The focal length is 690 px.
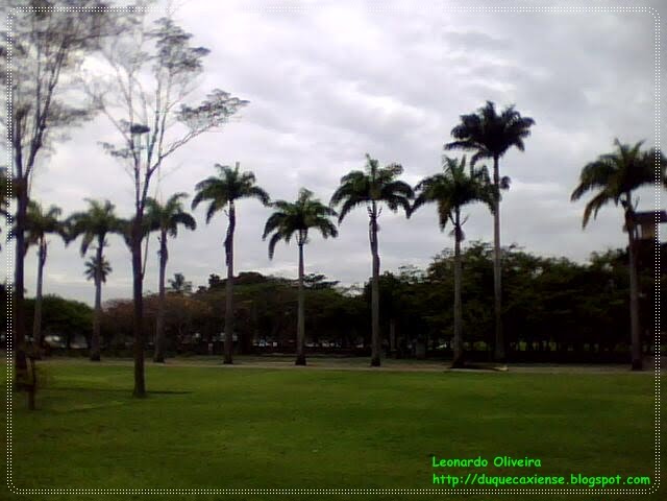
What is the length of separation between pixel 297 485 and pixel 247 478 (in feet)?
2.60

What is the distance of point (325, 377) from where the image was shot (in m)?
29.0

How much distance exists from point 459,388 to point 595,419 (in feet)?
27.0

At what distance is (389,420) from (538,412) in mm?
3609

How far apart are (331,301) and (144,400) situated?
42.3 m

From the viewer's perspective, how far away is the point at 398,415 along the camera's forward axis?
50.1 feet

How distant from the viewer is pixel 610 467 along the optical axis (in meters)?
9.56

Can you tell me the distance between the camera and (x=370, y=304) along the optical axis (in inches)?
2227

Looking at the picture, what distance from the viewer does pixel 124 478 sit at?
8852mm

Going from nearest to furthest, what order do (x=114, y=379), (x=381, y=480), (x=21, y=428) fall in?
(x=381, y=480) < (x=21, y=428) < (x=114, y=379)

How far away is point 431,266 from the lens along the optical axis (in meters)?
54.0

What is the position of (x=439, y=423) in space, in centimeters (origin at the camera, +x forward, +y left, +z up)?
(1395, -215, -351)

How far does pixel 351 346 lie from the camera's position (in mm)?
75375

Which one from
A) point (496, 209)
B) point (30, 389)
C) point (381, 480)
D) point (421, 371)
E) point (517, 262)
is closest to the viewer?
point (381, 480)

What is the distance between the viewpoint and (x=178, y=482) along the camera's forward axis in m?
8.65

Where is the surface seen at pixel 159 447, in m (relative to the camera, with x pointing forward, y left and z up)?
(11.26, 2.85, -3.23)

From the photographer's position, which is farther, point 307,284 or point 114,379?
point 307,284

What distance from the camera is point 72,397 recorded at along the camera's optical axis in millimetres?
19531

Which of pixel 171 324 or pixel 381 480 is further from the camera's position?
pixel 171 324

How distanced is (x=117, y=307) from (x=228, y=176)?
24.6 metres

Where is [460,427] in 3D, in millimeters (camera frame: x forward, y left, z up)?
(13375, -2471, -3447)

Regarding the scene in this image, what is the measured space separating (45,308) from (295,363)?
93.7ft

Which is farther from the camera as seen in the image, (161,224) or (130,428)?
(161,224)
